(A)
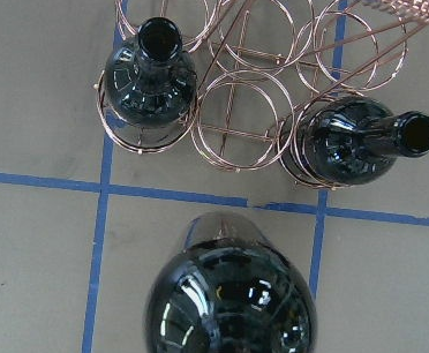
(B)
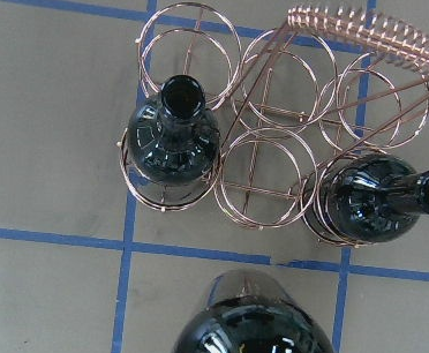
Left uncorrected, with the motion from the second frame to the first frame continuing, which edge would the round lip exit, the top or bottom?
top
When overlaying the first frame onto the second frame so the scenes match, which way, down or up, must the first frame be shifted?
down
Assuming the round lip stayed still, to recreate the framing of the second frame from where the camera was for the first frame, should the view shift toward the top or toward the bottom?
toward the top
